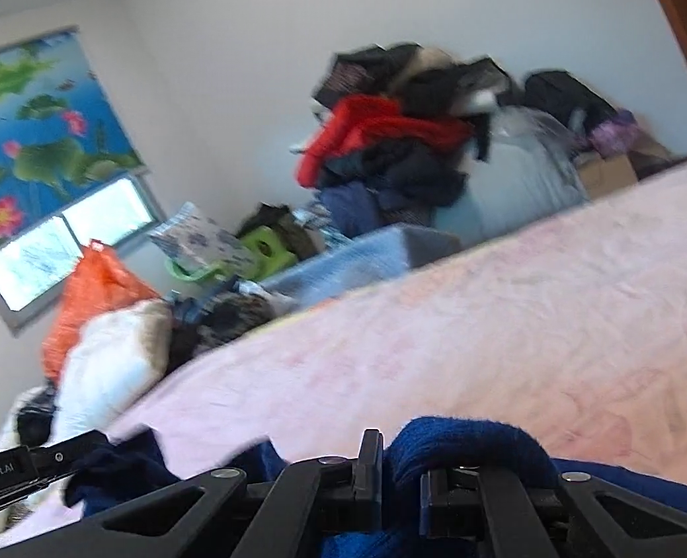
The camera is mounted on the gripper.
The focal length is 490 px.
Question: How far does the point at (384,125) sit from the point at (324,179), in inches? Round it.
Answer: 12 in

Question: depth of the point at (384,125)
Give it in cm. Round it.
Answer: 163 cm

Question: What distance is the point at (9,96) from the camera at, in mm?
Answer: 2057 mm

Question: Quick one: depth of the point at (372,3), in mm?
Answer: 2028 mm

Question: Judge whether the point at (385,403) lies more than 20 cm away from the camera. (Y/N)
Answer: Y

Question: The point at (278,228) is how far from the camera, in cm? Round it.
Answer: 274 cm

